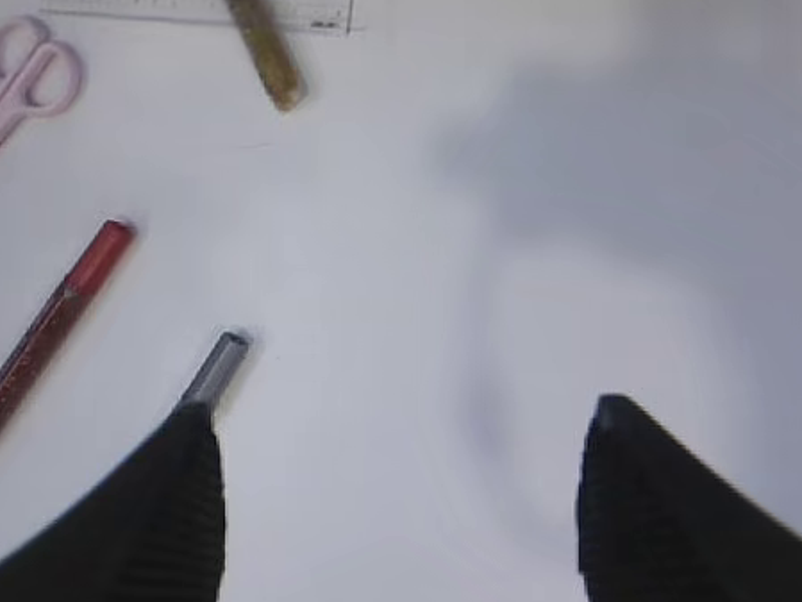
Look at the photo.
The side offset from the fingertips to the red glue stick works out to 15 centimeters left.
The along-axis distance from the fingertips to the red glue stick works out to 23 centimeters.
